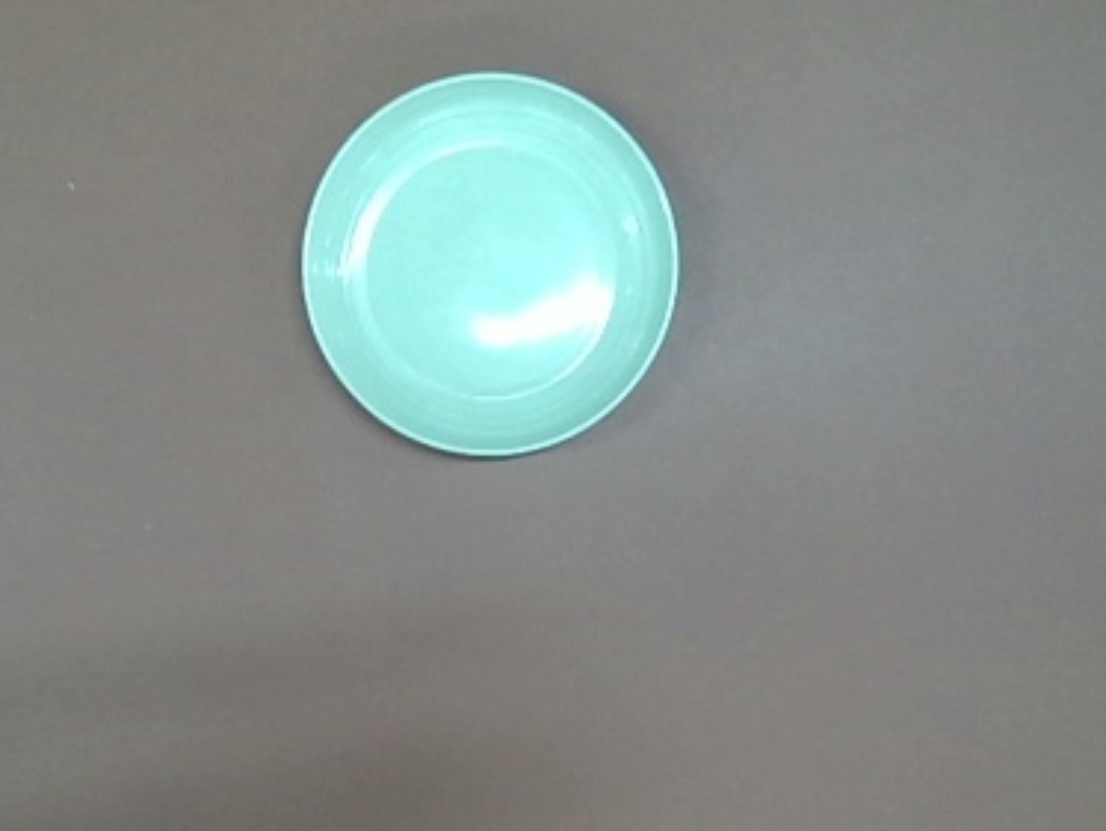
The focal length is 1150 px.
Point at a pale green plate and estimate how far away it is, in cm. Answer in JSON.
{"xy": [492, 249], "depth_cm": 61.6}
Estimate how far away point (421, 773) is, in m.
0.653
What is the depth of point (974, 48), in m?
0.604
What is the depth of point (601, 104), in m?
0.613
